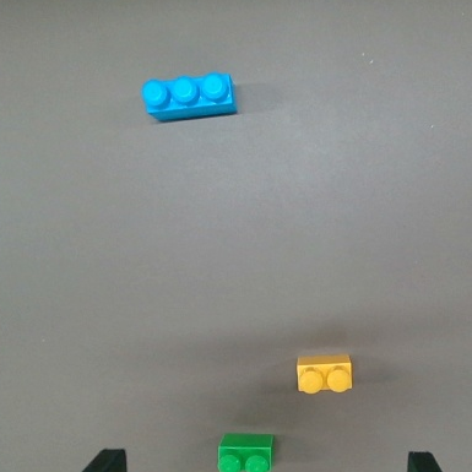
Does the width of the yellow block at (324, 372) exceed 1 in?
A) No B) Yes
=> B
